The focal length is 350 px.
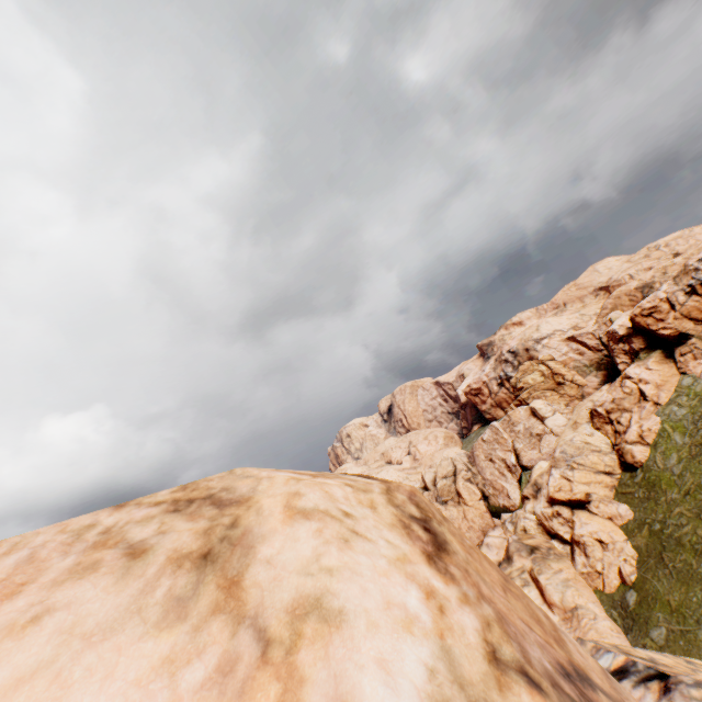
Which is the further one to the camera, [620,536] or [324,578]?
[620,536]

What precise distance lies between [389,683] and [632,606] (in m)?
29.5

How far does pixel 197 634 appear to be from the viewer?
166cm

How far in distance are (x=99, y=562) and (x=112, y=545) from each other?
128 mm

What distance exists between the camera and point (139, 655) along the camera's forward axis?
1.57 m

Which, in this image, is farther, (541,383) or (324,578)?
(541,383)

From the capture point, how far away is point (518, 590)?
2.77m

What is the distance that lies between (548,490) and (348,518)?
110ft

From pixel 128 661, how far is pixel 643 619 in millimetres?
29305

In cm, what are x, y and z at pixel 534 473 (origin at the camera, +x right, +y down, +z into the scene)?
(1817, 1210, 3472)

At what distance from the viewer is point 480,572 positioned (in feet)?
8.66

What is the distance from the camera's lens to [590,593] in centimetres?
2370

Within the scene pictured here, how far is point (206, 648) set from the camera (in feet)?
5.25

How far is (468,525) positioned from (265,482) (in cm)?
3904

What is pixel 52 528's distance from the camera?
7.91 ft

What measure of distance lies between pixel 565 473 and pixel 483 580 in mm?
33115

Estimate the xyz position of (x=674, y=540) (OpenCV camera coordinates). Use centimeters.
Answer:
(1957, 1146, 2127)

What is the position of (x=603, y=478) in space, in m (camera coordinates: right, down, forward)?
(20.30, 10.26, 28.19)

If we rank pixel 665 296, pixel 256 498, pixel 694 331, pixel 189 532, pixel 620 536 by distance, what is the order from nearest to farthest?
pixel 189 532 → pixel 256 498 → pixel 620 536 → pixel 694 331 → pixel 665 296

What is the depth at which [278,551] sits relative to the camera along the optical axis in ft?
6.91

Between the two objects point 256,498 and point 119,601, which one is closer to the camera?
point 119,601

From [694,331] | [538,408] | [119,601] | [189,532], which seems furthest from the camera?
[538,408]

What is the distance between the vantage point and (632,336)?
3244 centimetres
